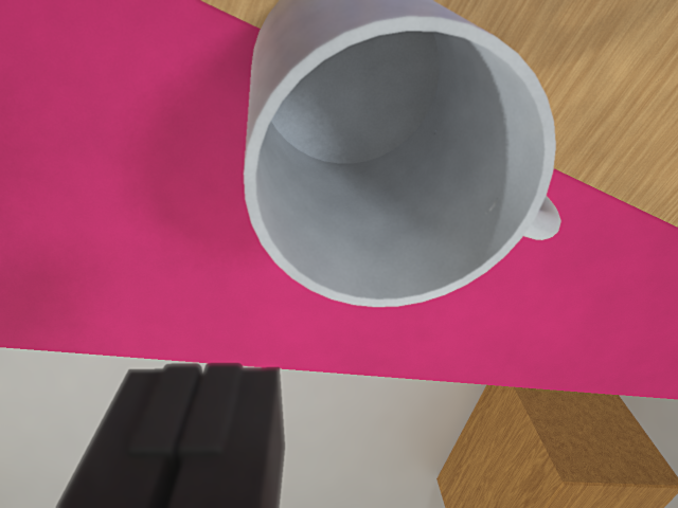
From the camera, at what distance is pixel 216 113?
235 mm

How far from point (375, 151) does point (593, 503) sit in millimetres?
1092

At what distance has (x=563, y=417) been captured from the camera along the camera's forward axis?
1153mm

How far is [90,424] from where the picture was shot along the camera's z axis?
4.044 ft

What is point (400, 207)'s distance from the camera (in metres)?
0.208

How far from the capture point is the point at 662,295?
0.331 m

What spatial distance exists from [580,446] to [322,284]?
1130 millimetres

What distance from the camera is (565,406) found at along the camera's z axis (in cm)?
118.3

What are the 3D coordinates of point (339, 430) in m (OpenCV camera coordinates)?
(0.001, 0.452, 1.351)

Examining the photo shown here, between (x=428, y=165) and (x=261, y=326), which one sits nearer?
(x=428, y=165)

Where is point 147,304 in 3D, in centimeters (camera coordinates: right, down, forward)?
(-10.4, 2.7, 28.8)

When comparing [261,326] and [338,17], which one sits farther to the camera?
[261,326]

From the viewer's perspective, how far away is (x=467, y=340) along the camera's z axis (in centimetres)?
33.3

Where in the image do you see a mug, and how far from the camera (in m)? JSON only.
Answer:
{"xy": [392, 149], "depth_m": 0.248}

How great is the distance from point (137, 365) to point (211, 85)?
1046 mm

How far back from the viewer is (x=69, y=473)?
1319 mm

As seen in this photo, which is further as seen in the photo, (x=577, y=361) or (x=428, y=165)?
(x=577, y=361)

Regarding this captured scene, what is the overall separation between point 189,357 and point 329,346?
84 millimetres
